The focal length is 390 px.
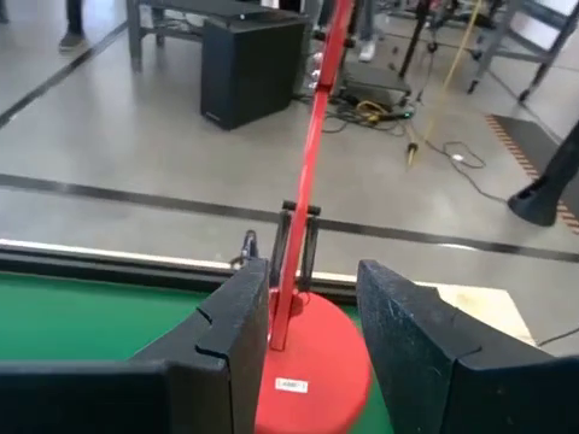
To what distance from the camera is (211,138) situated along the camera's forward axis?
2.27 metres

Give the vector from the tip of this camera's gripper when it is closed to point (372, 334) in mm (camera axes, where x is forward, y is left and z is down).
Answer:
(-15, -10, 10)

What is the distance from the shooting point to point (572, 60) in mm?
4726

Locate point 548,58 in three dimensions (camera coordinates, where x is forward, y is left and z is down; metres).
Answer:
(3.334, -2.211, -1.356)

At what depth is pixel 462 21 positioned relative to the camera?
12.099ft

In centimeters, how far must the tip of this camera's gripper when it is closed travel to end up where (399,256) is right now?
175.2

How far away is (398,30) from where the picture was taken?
410.1cm

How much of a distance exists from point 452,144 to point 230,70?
1620 mm

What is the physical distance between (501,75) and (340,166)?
2.90 meters

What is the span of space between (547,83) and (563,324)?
351.7 cm

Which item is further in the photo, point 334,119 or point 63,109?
point 334,119

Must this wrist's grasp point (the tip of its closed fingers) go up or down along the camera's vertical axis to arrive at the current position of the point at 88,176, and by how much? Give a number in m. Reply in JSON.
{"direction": "up", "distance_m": 0.208}

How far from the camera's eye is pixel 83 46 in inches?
116.36

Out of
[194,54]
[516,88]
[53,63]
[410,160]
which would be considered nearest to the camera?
[410,160]

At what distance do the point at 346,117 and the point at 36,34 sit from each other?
2.48 m

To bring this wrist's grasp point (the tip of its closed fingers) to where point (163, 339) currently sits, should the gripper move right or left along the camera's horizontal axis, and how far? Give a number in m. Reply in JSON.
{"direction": "left", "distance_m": 0.030}

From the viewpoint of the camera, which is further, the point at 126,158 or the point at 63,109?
the point at 63,109

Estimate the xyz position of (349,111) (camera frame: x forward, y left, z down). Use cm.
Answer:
(283.7, -43.0, -76.2)

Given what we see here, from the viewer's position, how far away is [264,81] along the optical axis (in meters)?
2.37

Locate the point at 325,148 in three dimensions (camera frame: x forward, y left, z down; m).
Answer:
(2.395, -0.215, -0.415)

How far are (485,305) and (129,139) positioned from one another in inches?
81.34

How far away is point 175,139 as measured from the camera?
219.9 centimetres

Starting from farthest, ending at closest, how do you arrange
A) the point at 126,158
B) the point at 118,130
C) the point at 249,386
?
the point at 118,130 > the point at 126,158 > the point at 249,386

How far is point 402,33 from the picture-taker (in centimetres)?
408.6

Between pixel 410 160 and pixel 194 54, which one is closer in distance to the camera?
pixel 410 160

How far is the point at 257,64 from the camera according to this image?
223.2 cm

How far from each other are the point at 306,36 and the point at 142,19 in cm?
120.5
